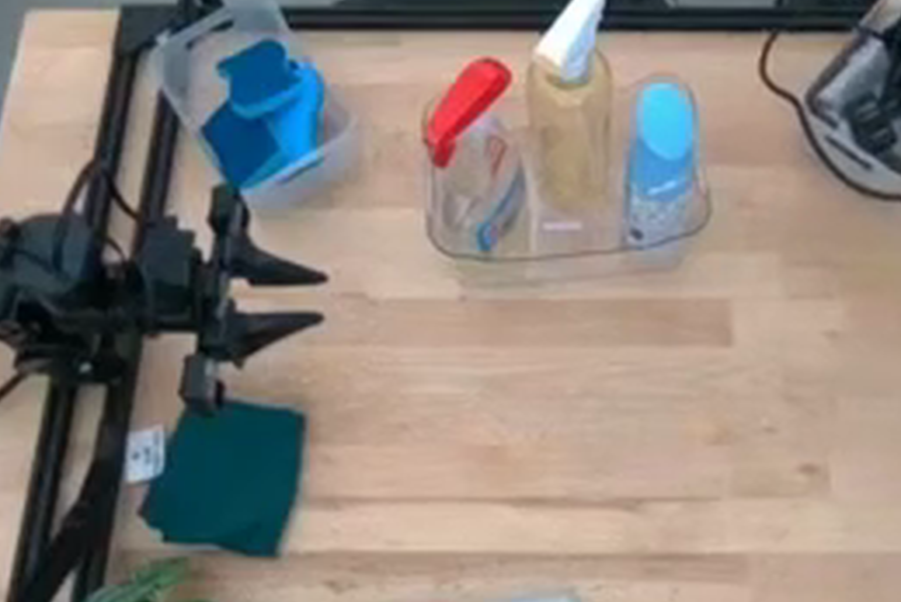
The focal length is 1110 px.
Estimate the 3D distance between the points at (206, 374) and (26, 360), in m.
0.21
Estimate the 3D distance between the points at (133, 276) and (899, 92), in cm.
69.9
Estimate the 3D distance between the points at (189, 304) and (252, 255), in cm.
6.1
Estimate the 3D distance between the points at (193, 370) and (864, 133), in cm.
63.3
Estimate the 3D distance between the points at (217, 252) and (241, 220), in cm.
6.3
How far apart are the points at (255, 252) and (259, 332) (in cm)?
6.6
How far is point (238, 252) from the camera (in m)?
0.87
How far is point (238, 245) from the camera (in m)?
0.87
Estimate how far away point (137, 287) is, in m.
0.85
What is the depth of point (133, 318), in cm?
85.3
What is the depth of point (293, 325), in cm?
86.4
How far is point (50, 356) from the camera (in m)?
0.91
